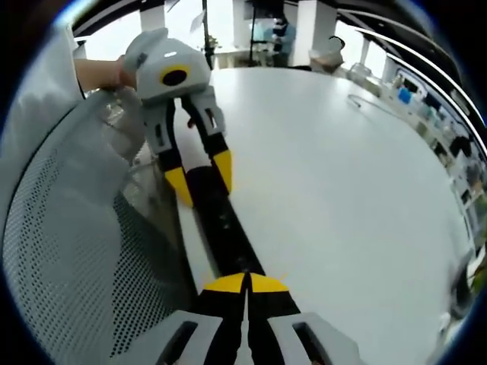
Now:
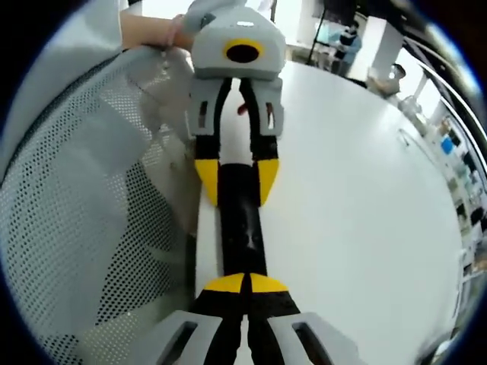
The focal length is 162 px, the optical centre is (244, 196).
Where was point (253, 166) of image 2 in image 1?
[212, 164]
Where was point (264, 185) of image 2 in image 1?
[225, 175]
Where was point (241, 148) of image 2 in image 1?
[200, 155]
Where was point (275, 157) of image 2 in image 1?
[226, 149]
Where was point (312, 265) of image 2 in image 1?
[296, 233]
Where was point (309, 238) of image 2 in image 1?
[284, 210]
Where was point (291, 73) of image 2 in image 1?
[235, 78]
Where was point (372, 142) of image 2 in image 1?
[324, 114]
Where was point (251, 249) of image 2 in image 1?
[231, 230]
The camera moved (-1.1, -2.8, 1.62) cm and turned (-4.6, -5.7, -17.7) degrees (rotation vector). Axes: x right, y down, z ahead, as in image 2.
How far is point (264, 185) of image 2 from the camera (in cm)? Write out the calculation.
In image 1: (225, 175)
Lens distortion: small
With the camera's turn undone = (225, 175) rotated by (4.6, 5.7, 17.7) degrees = (250, 160)
Shift in y = 160 - 185 = -25 px
Pixels from centre = 160 - 196 = -36 px
Depth = (focal length * move down - pixels from centre * move ahead) / shift = (162 * (-2.8) - (-36) * 1.62) / (-25) = (-453.6 - (-58.32)) / (-25) = -395.28 / (-25) = 15.8 cm
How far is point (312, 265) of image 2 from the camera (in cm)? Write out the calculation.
In image 1: (296, 233)
Lens distortion: too large to triangulate
Estimated depth ~ 14.6 cm
